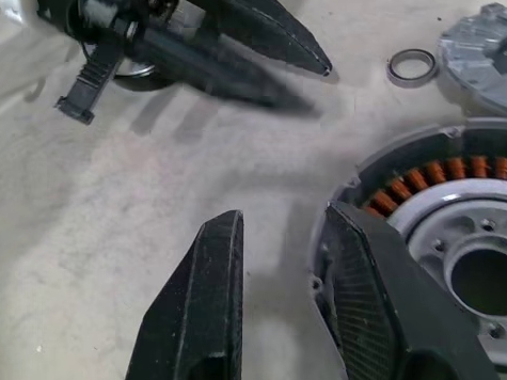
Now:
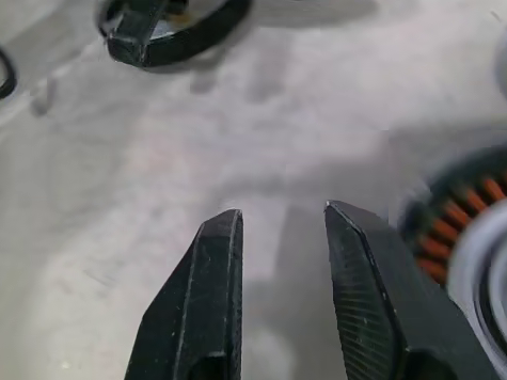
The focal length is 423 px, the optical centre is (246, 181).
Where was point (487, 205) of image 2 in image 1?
[412, 194]
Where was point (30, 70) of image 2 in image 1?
[7, 72]
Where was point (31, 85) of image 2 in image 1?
[8, 87]
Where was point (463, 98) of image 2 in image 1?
[405, 98]
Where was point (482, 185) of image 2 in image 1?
[409, 175]
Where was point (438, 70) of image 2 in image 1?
[384, 72]
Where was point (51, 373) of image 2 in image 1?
[26, 358]
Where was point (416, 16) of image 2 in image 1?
[367, 21]
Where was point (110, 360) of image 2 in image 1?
[80, 344]
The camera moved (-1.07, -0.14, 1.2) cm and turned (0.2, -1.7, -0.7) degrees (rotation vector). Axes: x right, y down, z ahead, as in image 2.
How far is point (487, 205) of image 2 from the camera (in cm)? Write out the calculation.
Match in image 1: (412, 194)
Lens distortion: small
With the camera's turn undone = (412, 194) rotated by (-0.2, 1.7, 0.7) degrees = (426, 198)
Parallax in x = 426 − 487 = -61 px
Pixels from centre = 426 − 246 = 180 px
Depth = (focal length × move right − pixels from centre × move ahead) / parallax = (423 × (-1.07) − 180 × 1.2) / (-61) = (-452.61 − 216) / (-61) = -668.61 / (-61) = 11.0 cm
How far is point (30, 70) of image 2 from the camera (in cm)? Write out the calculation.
Match in image 1: (7, 72)
Lens distortion: small
With the camera's turn undone = (7, 72) rotated by (-0.2, 1.7, 0.7) degrees = (25, 73)
Parallax in x = 25 − 30 = -5 px, too small to triangulate
Depth ≈ 26.8 cm
